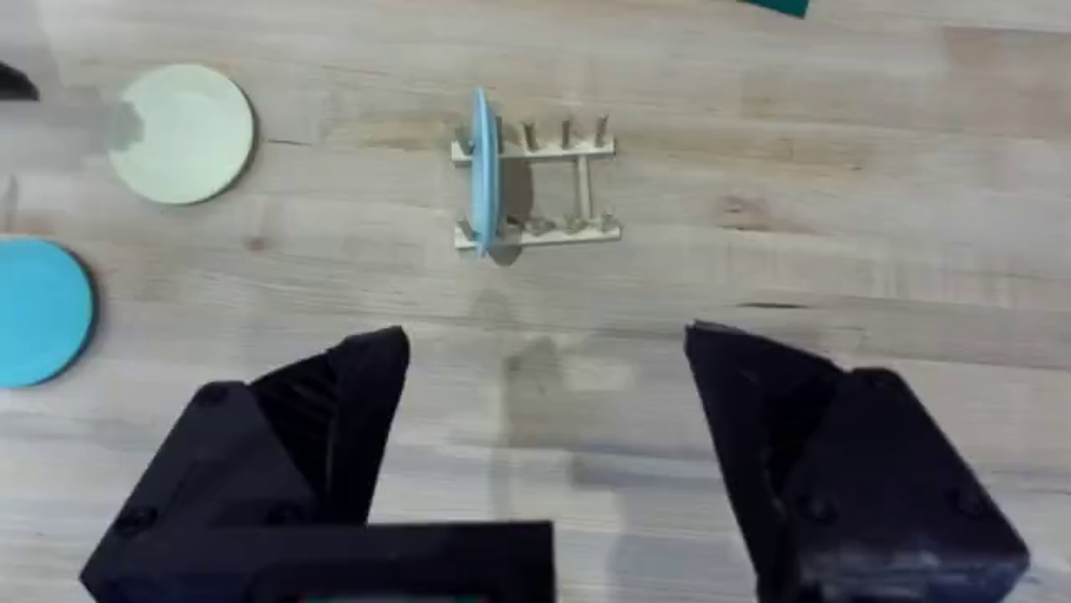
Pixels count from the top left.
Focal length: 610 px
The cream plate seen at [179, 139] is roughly 11.7 centimetres across.
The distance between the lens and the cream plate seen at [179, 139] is 49.1 centimetres.
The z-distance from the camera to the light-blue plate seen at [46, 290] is 47.2 centimetres.
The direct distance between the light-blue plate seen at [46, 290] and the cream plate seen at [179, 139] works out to 15.4 centimetres.
